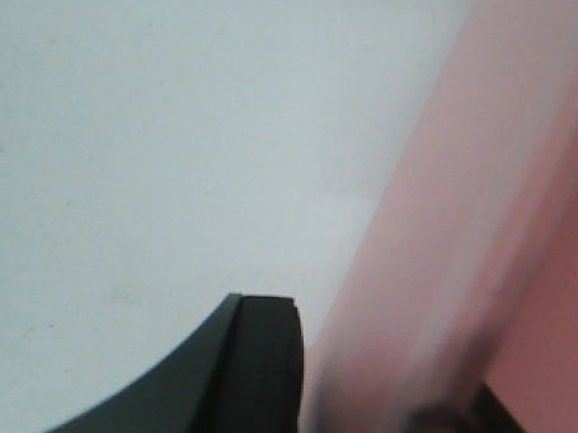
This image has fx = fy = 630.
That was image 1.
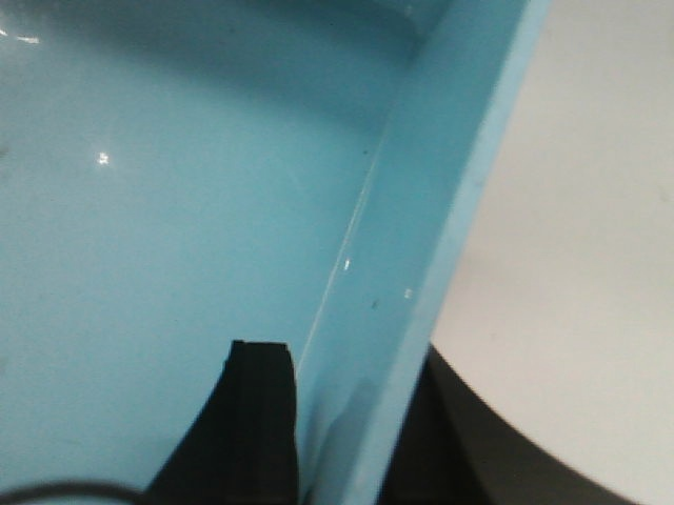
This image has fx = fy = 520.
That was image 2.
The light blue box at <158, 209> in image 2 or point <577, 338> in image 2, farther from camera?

Point <577, 338> in image 2

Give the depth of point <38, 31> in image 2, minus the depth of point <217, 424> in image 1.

9.9 cm

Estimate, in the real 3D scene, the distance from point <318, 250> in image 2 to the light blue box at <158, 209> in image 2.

~5.9 cm

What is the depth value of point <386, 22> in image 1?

~17.9 cm

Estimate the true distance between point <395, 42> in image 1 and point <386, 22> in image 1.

~0.6 cm

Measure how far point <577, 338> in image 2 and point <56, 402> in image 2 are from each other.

~20.2 cm

